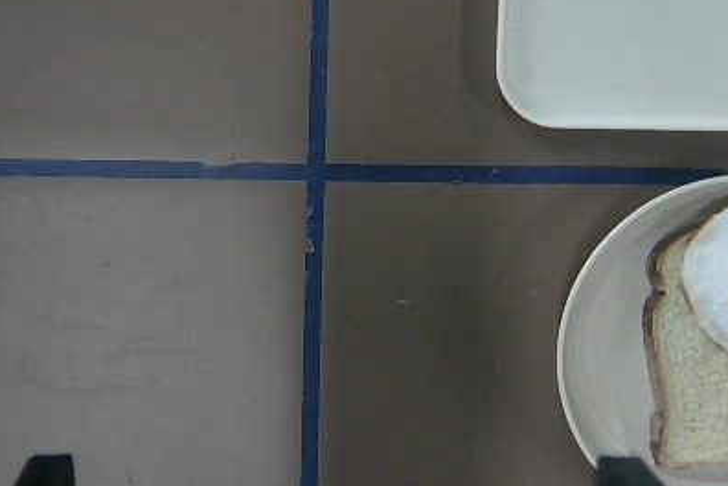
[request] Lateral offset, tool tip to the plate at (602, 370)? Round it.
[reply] For the plate at (602, 370): 0.18 m to the right.
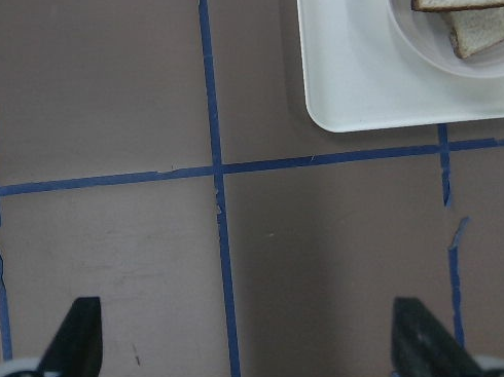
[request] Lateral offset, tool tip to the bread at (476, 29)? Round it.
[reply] For the bread at (476, 29): 0.26 m to the right.
